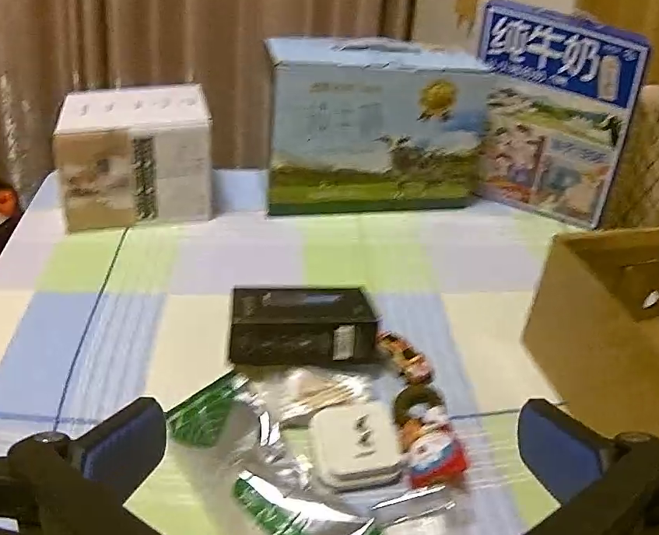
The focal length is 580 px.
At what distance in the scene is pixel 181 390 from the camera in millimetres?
483

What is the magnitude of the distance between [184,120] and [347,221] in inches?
9.43

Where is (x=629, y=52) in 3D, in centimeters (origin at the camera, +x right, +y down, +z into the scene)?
(37.9, -27.4, 63.3)

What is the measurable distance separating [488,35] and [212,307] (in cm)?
49.1

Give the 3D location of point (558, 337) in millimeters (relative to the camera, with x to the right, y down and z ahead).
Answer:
(210, 65, 505)

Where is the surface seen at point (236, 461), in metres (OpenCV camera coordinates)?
(-0.064, 0.132, 0.379)

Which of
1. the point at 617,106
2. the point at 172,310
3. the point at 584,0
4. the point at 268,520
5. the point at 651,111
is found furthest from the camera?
the point at 651,111

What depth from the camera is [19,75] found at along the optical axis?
1408 mm

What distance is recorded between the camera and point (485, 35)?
2.307 ft

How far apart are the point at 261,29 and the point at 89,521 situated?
5.228 ft

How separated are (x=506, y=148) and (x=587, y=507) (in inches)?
29.69

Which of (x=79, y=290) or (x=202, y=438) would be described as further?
(x=79, y=290)

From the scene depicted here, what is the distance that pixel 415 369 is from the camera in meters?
0.508

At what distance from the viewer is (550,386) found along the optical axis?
1.708ft

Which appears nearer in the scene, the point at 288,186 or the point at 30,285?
the point at 30,285

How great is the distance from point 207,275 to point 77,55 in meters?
1.112

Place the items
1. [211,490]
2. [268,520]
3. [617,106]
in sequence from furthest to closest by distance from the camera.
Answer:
[617,106] > [211,490] > [268,520]

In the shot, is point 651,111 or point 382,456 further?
point 651,111

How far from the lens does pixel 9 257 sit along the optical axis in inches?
23.81

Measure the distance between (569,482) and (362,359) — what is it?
0.389 meters

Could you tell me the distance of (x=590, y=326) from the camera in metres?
0.455

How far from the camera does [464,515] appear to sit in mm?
402

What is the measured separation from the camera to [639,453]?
0.087m
